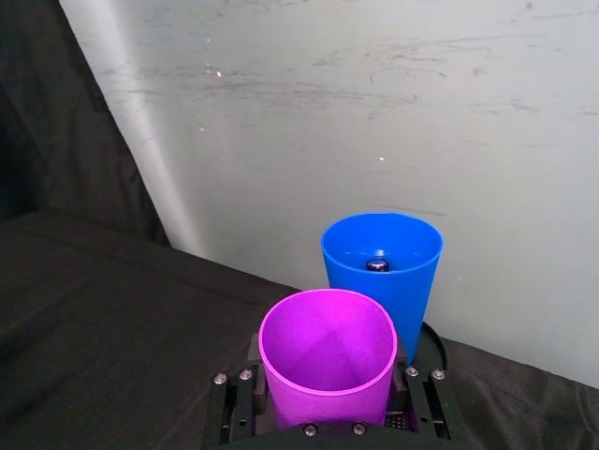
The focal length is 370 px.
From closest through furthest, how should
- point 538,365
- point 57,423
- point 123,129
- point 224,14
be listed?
point 57,423 → point 224,14 → point 538,365 → point 123,129

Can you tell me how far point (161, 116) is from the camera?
2.757 ft

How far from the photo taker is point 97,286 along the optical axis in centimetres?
48.2

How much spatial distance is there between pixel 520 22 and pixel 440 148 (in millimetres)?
181

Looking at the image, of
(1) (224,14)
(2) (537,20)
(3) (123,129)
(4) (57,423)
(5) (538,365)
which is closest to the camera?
(4) (57,423)

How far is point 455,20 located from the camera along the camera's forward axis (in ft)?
1.51

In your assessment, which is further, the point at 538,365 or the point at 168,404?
the point at 538,365

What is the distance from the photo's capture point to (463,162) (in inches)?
21.50

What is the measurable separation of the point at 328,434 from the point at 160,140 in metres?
0.90

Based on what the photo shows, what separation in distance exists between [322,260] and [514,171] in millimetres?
426

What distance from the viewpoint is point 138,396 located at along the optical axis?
0.34 metres

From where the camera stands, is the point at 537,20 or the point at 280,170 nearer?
the point at 537,20

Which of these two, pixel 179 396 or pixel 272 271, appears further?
pixel 272 271

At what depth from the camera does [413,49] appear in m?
0.50

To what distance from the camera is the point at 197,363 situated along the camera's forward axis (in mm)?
362

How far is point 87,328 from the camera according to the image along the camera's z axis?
0.42 m

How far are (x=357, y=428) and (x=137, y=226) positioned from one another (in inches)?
34.73

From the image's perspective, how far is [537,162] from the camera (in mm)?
495

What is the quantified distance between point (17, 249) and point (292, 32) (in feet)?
1.84

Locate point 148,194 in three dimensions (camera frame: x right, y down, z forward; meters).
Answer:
(-0.361, -0.074, 0.883)

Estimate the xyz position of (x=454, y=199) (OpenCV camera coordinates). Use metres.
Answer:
(0.247, -0.042, 0.584)

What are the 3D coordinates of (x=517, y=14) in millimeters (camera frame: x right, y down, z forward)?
(254, -246, 426)

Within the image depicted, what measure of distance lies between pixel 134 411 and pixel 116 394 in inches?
1.20
